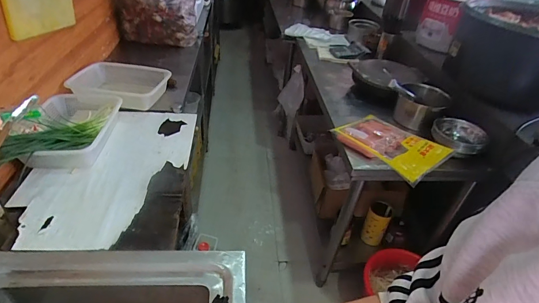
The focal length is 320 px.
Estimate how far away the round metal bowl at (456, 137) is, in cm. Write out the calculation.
Edges: (432, 123), (484, 149)
Physical size ≈ 18.6 cm
Size in pixels = sqrt((484 - 432)^2 + (149 - 123)^2) = 58 px
Depth = focal length * physical size / size in pixels = 320 * 18.6 / 58 = 102.6 cm
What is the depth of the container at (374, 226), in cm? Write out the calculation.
Edges: (385, 202), (367, 245)
Physical size ≈ 20.3 cm
Size in pixels = sqrt((385 - 367)^2 + (245 - 202)^2) = 47 px
Depth = focal length * physical size / size in pixels = 320 * 20.3 / 47 = 138.2 cm
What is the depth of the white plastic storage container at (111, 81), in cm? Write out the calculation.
Edges: (65, 80), (165, 92)
Physical size ≈ 36.0 cm
Size in pixels = sqrt((165 - 65)^2 + (92 - 80)^2) = 101 px
Depth = focal length * physical size / size in pixels = 320 * 36.0 / 101 = 114.1 cm
